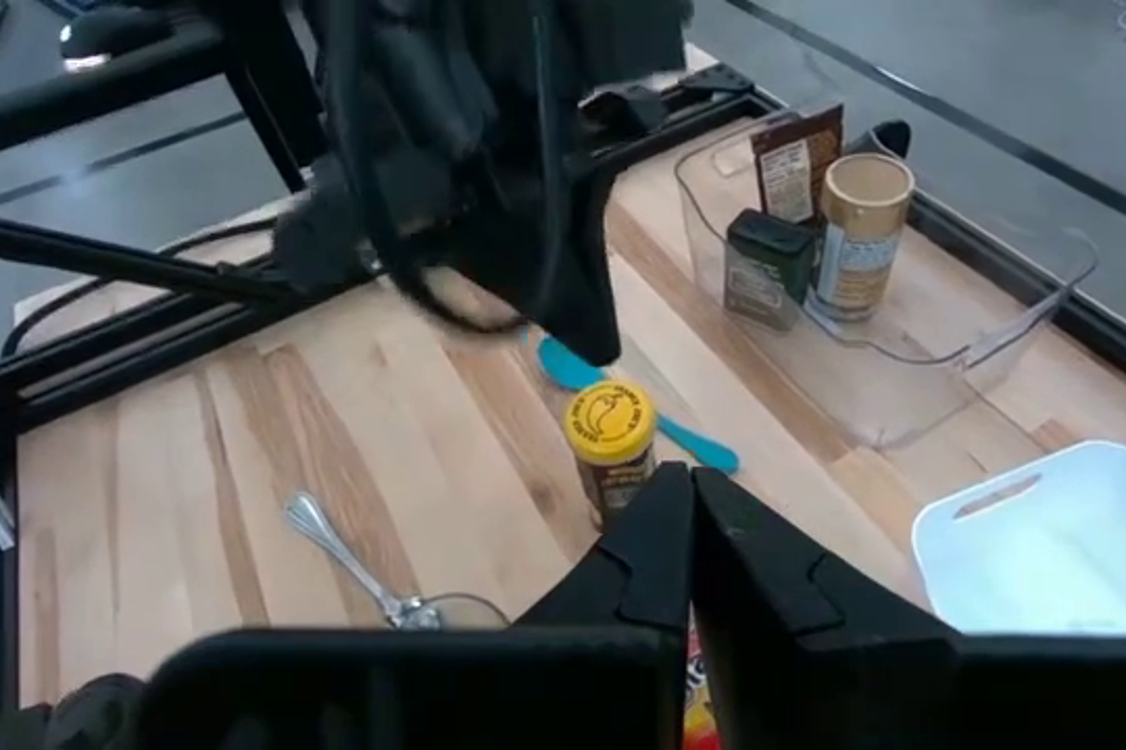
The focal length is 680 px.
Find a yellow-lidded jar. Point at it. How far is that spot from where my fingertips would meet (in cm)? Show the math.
Where the fingertips would meet: pixel (694, 494), depth: about 10.9 cm
Yellow-lidded jar: pixel (612, 413), depth: about 36.2 cm
Ahead = object depth - fingertip depth = 36.2 - 10.9 = 25.3 cm
Right of the fingertips: about -2.0 cm
Down from the fingertips: about 0.0 cm
Total distance = sqrt(ahead^2 + right^2 + down^2) = sqrt(25.3^2 + (-2.0)^2 + 0.0^2) = 25.4 cm
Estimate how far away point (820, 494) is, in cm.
44.3
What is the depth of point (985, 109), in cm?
230.7
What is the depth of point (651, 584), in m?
0.07
